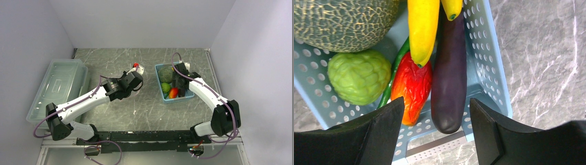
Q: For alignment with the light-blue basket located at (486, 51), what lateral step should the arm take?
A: 59 mm right
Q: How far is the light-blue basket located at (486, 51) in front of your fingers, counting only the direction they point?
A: 64 mm
